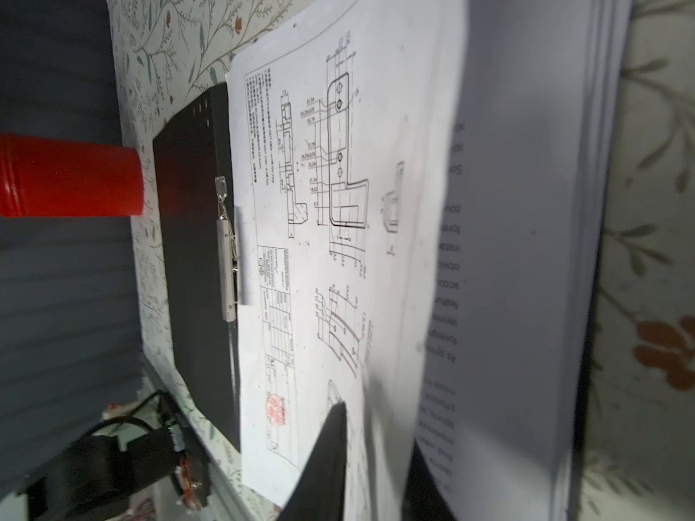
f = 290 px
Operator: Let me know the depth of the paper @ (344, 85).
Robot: Looks like 5.0 inches.
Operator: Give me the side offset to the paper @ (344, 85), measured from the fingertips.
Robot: 0.3 inches left, roughly.
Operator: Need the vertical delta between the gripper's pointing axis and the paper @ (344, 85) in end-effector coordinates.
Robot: It's 3.6 inches up.
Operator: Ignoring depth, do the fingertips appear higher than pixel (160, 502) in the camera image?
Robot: Yes.
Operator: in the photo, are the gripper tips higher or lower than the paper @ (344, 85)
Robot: In the photo, the gripper tips appear lower than the paper @ (344, 85).
